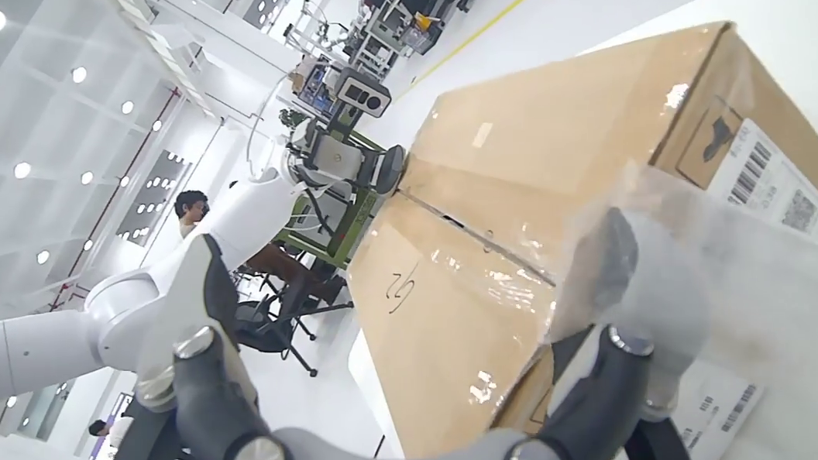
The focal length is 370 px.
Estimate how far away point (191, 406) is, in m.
0.067
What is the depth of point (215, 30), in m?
5.163
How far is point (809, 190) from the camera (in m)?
0.156
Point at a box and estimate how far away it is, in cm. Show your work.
Position in the image: (506, 159)
Endpoints: (365, 336), (780, 89)
Size in pixels = √((780 - 365)² + (336 - 89)²) = 483 px
True size ≈ 29.4 cm
Depth = focal length × true size / size in pixels = 370 × 29.4 / 483 = 22.5 cm
